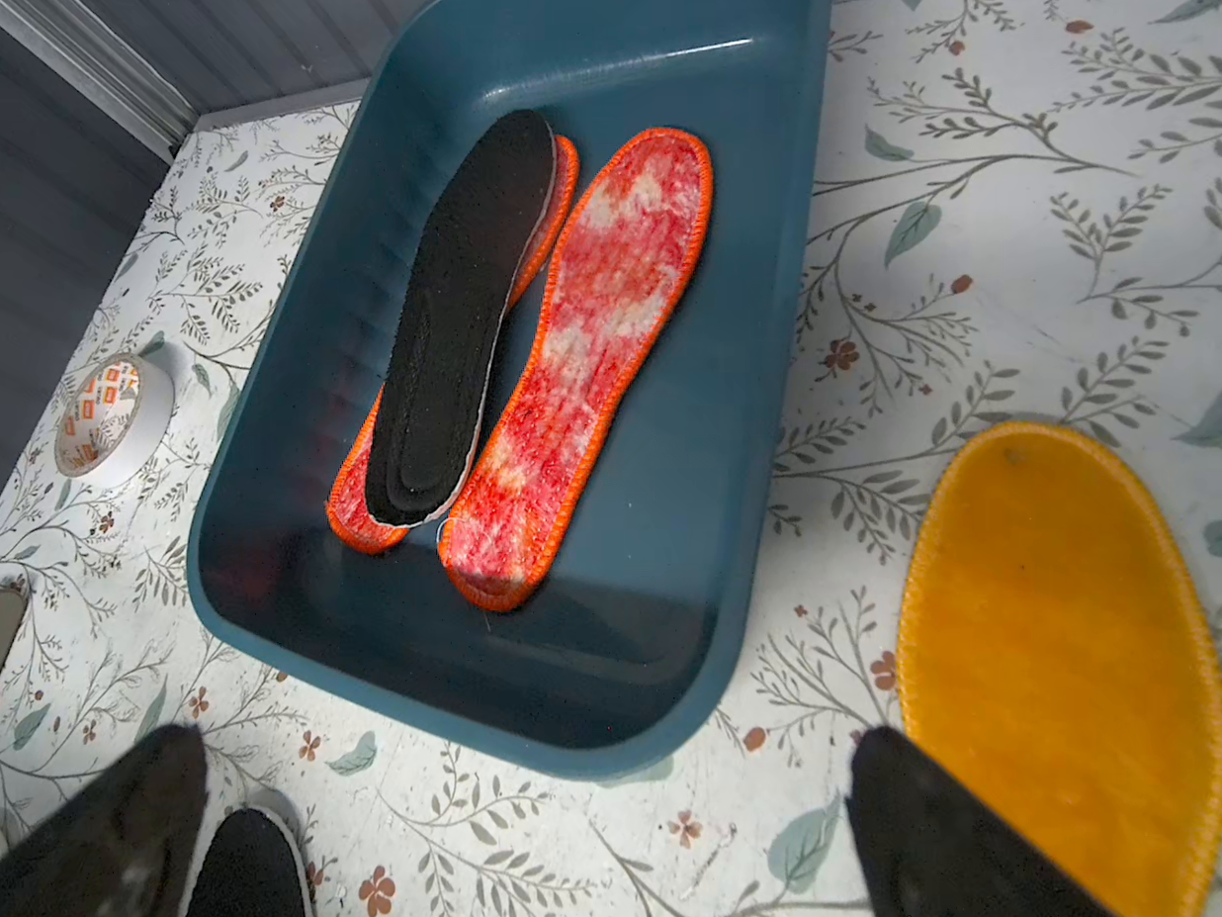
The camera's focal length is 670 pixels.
Q: Longest side of the black insole seen at (484, 217) — how long (inches)?
A: about 9.1 inches
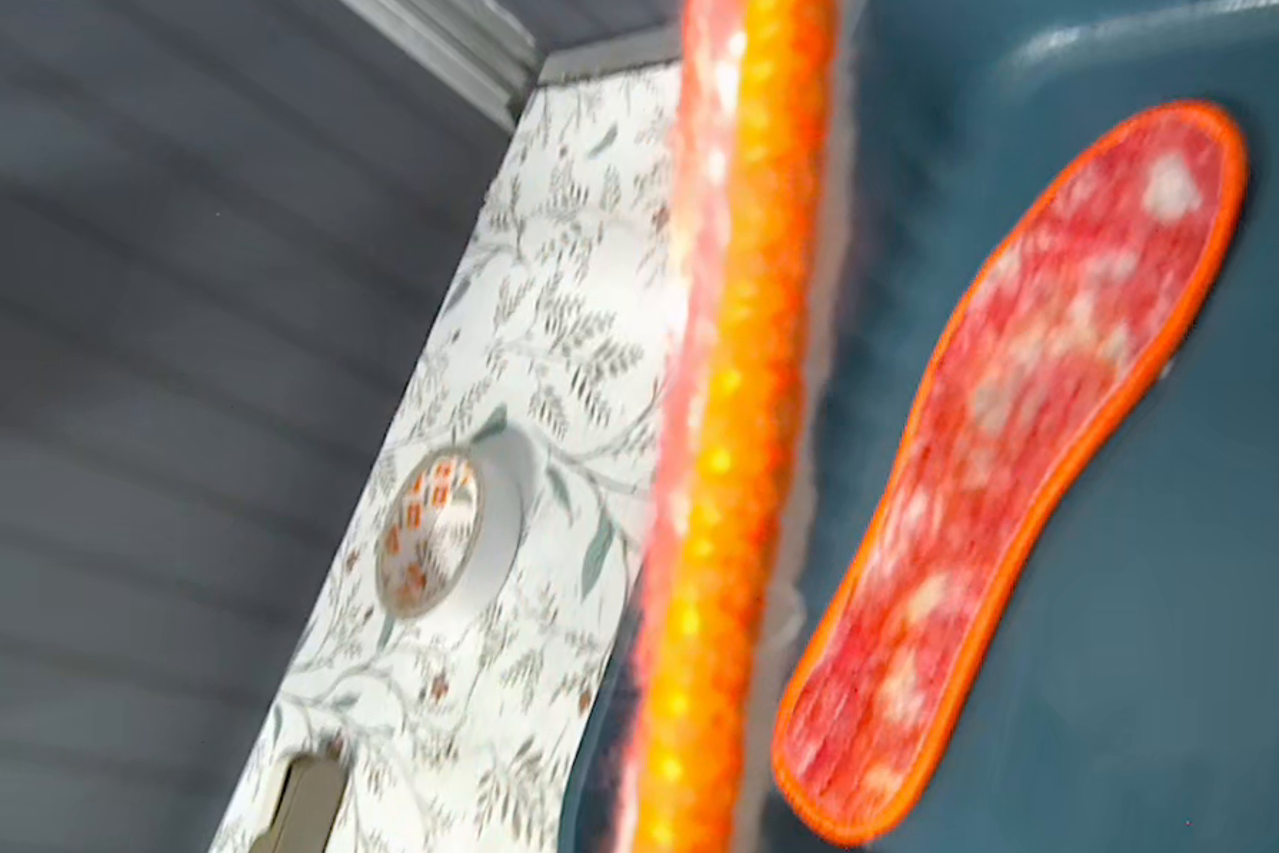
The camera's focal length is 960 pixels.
Q: Longest side of the insole seen at (1082, 302) — how long (inches)?
A: about 9.4 inches
